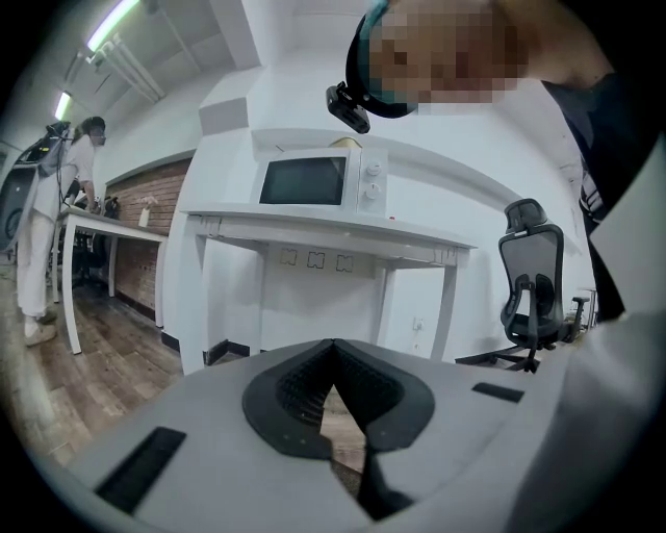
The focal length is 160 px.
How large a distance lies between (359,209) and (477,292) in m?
1.189

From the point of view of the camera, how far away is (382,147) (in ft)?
2.849

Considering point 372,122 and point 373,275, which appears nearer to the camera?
point 373,275

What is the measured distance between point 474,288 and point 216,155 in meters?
1.972

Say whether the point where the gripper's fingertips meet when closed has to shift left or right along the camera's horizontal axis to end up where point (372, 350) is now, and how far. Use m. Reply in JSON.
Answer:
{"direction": "right", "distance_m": 0.018}

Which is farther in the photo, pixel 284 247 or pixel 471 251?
pixel 471 251

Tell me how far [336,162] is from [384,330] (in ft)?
2.739

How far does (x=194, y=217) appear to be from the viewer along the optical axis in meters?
0.329

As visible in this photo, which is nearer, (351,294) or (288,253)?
(288,253)

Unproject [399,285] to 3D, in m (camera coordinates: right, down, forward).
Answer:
(0.404, 0.123, 0.899)

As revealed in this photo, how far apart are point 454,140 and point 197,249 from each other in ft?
5.325

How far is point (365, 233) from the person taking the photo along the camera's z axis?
1.088 feet

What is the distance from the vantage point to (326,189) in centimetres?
42.0

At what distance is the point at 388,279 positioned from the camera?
2.753 ft

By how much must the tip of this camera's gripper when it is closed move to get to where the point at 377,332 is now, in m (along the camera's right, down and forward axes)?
(0.249, 0.331, 0.726)

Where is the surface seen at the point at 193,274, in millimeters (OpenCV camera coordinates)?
(-387, 25, 352)

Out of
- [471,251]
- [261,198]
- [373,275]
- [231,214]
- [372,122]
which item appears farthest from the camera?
[471,251]

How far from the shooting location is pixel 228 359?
79.9cm

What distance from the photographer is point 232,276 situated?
35.37 inches

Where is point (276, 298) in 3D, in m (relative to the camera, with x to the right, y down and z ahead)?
(-0.334, 0.197, 0.898)

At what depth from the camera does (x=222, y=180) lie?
725 mm

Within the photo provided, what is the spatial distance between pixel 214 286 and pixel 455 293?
1.066 metres

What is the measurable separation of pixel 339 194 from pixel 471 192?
1.298 m

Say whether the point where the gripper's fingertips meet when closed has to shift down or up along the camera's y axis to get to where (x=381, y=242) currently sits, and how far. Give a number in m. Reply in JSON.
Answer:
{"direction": "up", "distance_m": 0.106}

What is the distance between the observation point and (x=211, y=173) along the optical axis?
2.378 ft

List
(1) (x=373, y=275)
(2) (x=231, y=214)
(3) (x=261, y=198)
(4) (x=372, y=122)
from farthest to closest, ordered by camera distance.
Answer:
1. (4) (x=372, y=122)
2. (1) (x=373, y=275)
3. (3) (x=261, y=198)
4. (2) (x=231, y=214)

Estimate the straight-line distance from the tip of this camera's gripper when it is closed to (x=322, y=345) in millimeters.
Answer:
19
